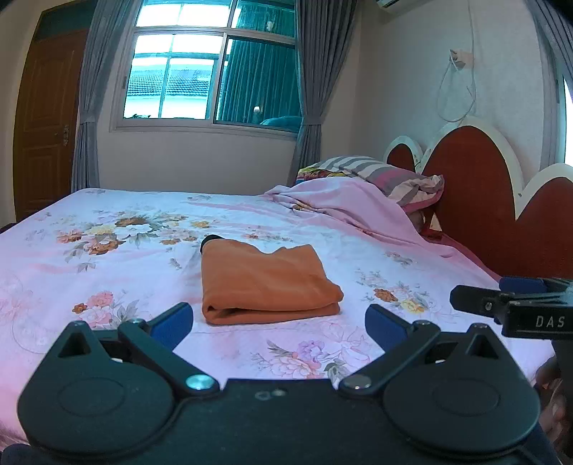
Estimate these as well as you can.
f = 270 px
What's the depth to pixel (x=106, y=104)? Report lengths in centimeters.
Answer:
159.5 cm
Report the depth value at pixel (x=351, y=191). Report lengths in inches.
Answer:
42.9 in
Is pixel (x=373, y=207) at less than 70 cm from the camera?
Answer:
no
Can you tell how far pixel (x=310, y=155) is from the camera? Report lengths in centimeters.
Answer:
209.9 cm
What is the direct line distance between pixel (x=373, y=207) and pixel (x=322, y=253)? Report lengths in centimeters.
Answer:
41.2 cm
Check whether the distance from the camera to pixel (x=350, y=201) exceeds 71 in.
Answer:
no
